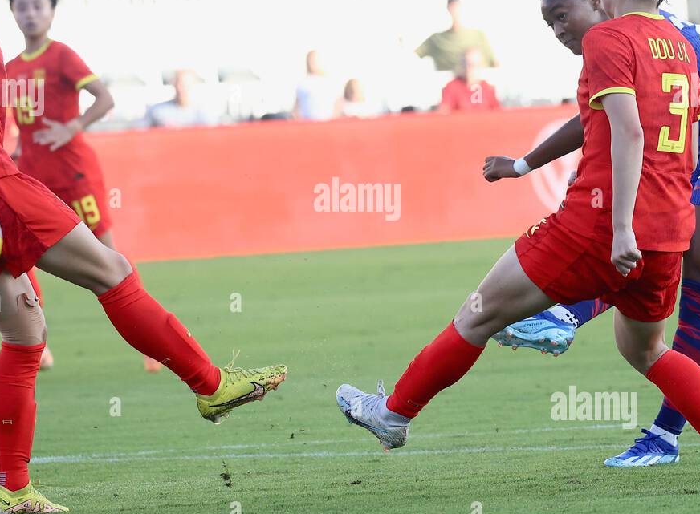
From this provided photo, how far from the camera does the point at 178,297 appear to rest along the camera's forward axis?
1332cm

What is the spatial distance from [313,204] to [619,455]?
942 centimetres

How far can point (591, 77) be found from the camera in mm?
5293

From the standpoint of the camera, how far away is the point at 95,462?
7.08 metres

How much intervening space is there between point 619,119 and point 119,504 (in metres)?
2.37

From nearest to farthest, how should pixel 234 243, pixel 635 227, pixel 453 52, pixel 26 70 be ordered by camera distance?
pixel 635 227
pixel 26 70
pixel 234 243
pixel 453 52

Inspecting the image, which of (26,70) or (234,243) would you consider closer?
(26,70)

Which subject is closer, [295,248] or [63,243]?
[63,243]

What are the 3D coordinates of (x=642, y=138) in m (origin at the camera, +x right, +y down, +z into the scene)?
(0.98, -0.40, 5.21)

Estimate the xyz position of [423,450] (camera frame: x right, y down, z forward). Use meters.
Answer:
(0.33, 0.87, 7.00)

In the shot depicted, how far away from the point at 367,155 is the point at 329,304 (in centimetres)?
330

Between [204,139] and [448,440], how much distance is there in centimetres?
857

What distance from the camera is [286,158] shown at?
1541 cm

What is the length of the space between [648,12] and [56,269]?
229 cm

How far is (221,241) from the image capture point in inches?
610

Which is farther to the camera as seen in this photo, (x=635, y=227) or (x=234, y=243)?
(x=234, y=243)

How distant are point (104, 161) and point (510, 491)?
10053 mm

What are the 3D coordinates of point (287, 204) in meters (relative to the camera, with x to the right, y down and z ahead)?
(-0.62, -0.52, 15.55)

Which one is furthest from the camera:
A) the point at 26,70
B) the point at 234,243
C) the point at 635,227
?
the point at 234,243

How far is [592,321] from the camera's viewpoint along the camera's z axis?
38.6 ft

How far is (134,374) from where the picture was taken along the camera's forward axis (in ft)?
33.6

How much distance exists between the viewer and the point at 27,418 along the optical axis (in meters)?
5.80

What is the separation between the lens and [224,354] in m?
10.5
